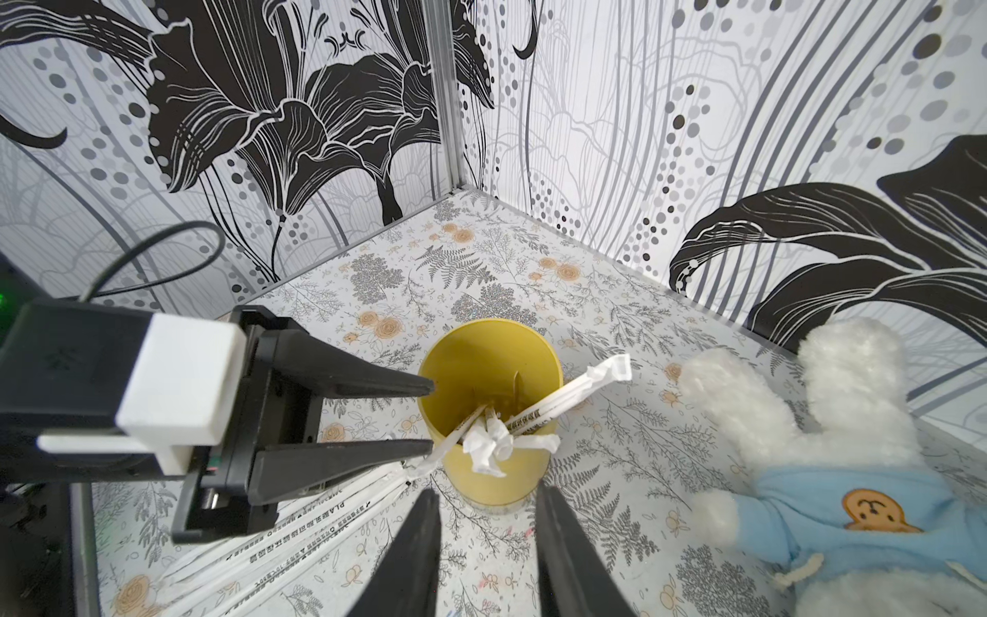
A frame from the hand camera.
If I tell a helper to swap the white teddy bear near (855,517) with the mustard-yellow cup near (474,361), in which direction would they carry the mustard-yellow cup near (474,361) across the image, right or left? right
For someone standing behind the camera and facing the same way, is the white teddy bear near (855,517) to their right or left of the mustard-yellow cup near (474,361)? right
